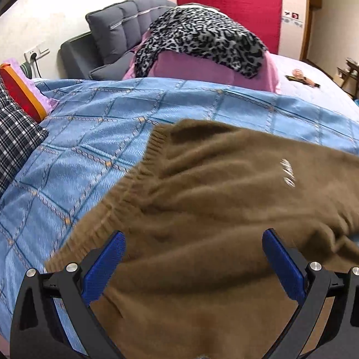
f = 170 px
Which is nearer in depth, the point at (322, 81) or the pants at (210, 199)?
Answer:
That's the pants at (210, 199).
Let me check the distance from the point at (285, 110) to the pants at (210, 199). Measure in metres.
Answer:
~0.316 metres
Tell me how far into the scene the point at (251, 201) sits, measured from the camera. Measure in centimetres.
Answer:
21.1 centimetres from the camera.
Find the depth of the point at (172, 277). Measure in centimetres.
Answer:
I'd estimate 15.7 centimetres.
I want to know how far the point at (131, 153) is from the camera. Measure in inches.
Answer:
12.2 inches or so.
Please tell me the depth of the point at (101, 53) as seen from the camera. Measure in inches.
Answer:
Depth: 31.4 inches.
